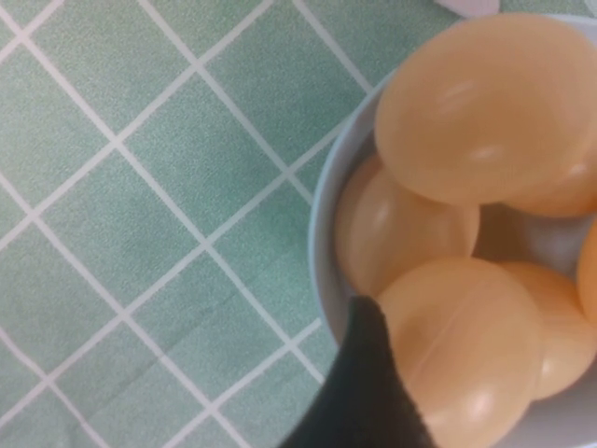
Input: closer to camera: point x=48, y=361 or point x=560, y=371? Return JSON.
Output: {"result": "point x=560, y=371"}
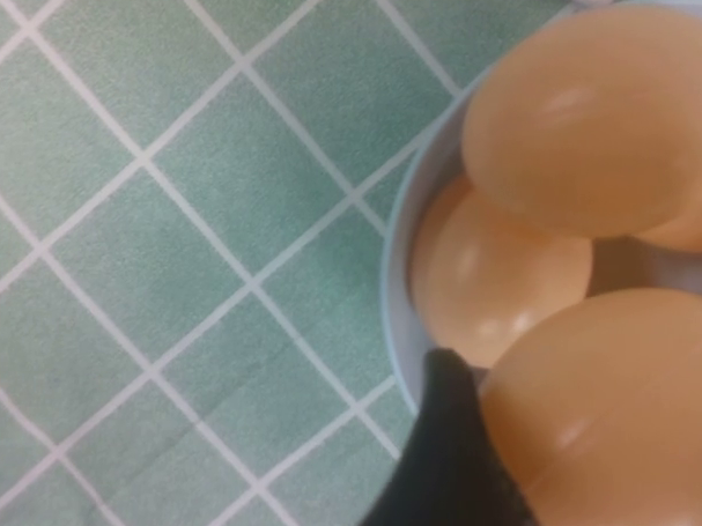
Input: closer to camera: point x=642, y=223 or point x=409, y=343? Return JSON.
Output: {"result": "point x=642, y=223"}
